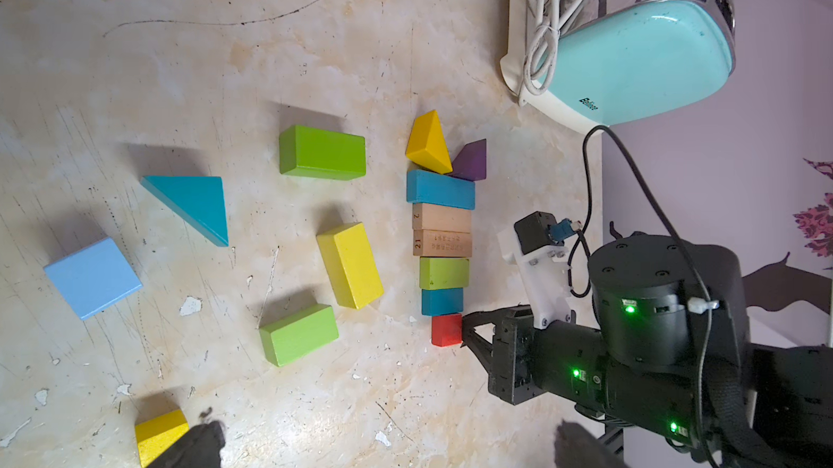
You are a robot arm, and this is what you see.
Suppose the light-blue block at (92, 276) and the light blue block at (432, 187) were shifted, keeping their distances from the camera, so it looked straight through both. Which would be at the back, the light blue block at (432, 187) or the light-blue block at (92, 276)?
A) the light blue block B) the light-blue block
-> A
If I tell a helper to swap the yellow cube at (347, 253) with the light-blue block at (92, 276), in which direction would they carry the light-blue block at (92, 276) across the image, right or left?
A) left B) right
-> B
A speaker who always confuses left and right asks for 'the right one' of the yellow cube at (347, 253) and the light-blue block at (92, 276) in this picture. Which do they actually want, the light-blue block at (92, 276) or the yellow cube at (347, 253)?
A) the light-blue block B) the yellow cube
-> A
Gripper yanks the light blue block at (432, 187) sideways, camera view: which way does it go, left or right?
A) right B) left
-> B
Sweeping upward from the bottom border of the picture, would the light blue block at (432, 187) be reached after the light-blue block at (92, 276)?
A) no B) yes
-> B
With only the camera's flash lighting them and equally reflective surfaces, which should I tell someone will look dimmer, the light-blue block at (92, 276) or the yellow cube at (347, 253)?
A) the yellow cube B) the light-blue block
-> A
